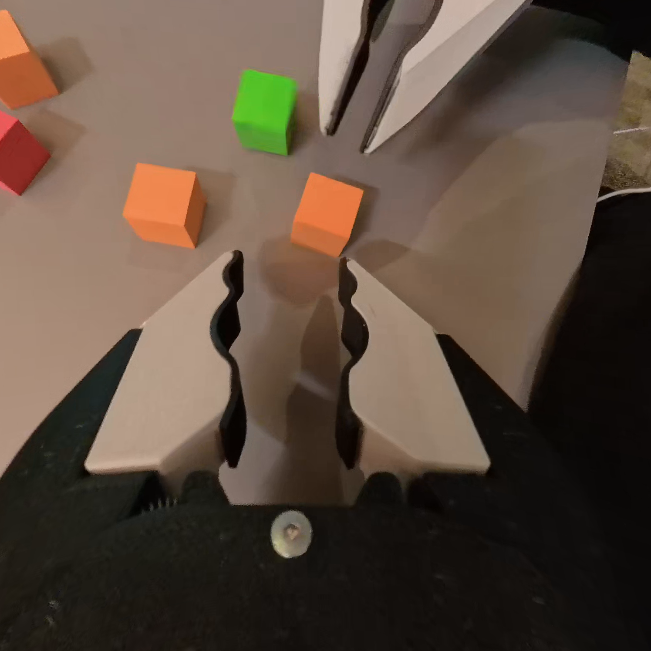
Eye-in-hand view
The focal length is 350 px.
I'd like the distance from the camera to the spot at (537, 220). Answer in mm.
200 mm
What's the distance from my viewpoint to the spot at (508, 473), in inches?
3 in
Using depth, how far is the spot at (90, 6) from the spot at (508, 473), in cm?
28 cm
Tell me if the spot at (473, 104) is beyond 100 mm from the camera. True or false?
true
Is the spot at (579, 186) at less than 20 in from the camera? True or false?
true
